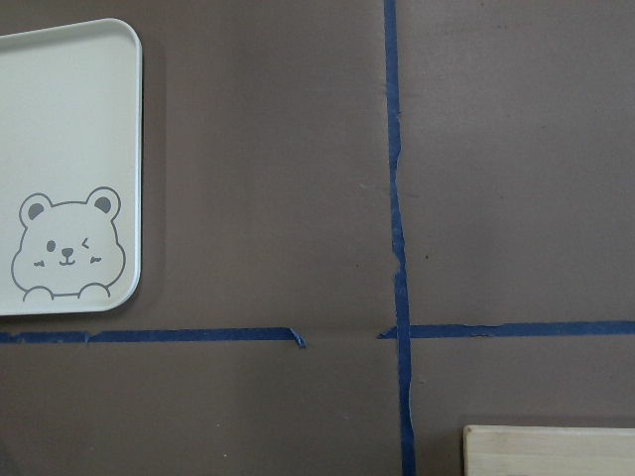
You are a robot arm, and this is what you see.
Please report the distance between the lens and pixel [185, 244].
0.396m
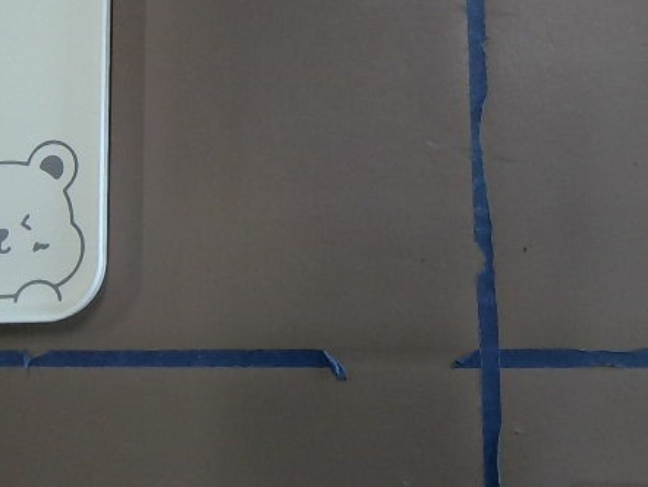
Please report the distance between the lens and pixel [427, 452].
0.366m
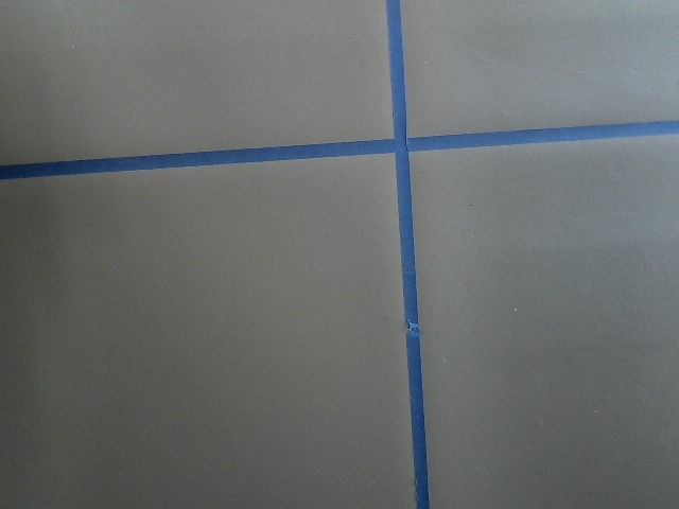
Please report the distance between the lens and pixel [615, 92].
0.355m
